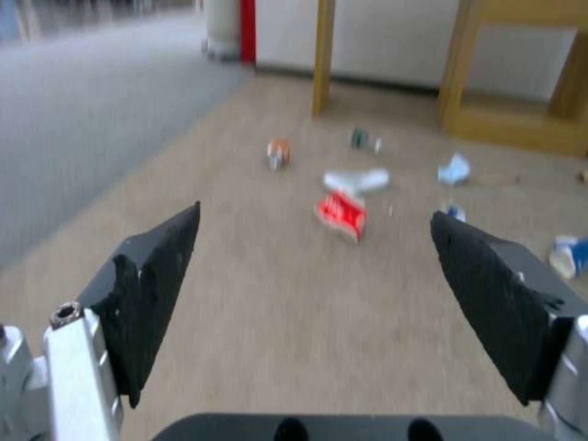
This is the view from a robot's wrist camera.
In this image, is the surface at <231, 345> over 0.3 m away from the camera? Return JSON.
Answer: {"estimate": true}
What's the camera depth reading for the surface at <535, 241> in metres? Return JSON.
Answer: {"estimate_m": 0.922}
Depth reading at the surface at <409, 42> in metres? Return JSON.
Answer: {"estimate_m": 1.907}
How much distance lies between the surface at <63, 101> and the surface at <535, 241>, point to point in metres? Return JSON.
Answer: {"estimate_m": 2.266}
Which of the surface at <432, 189> and the surface at <63, 101> is at the front, depth-wise? Return JSON.
Answer: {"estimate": "surface at <432, 189>"}
how far away is the surface at <19, 215> from the camera in this shot
Report lengths in metres. Return JSON.
Answer: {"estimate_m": 0.935}
depth from camera for the surface at <517, 217>
Report lengths in metres. Return JSON.
Answer: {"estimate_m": 1.006}
